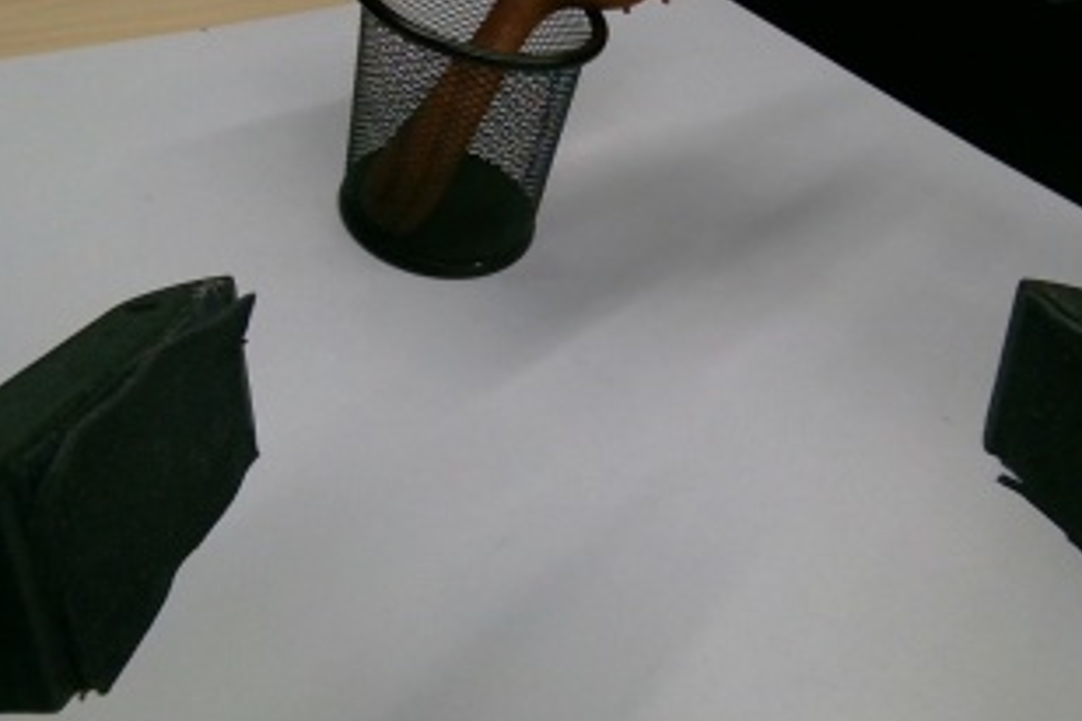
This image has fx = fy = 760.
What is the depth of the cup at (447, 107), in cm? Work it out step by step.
Real size ≈ 7.6 cm
Endpoints: (355, 103), (565, 113)
Size in the image = √((565 - 355)² + (113 - 103)²) = 210 px
Depth = focal length × real size / size in the image = 760 × 7.6 / 210 = 27.5 cm
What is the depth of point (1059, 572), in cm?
27.8
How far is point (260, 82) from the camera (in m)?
0.36
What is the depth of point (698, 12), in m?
0.57
